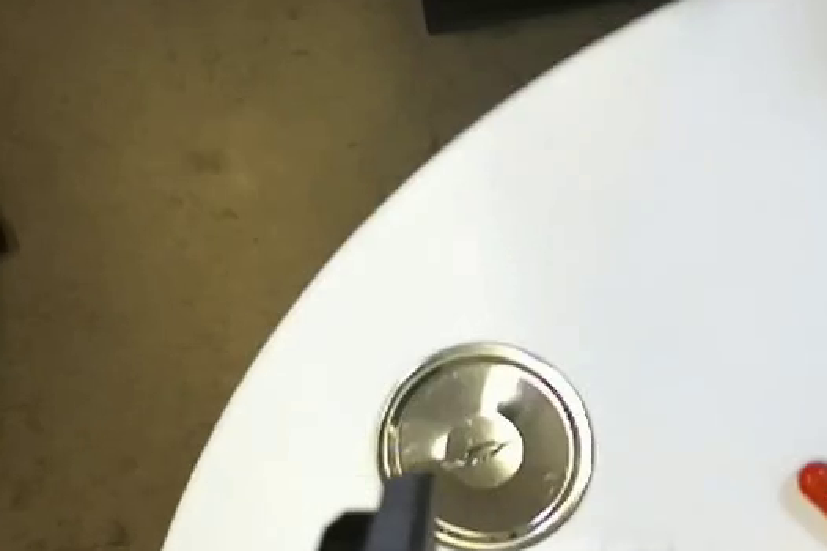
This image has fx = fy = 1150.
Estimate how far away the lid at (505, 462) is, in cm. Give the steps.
Actual size ≈ 9.7 cm
Edge pixels: (419, 368), (560, 522)
Apparent size = √((560 − 419)² + (522 − 368)²) = 209 px
Depth = focal length × actual size ÷ apparent size = 1150 × 9.7 ÷ 209 = 53.4 cm
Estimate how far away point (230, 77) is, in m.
1.423
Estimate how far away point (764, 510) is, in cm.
52.7
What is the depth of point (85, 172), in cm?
146.8
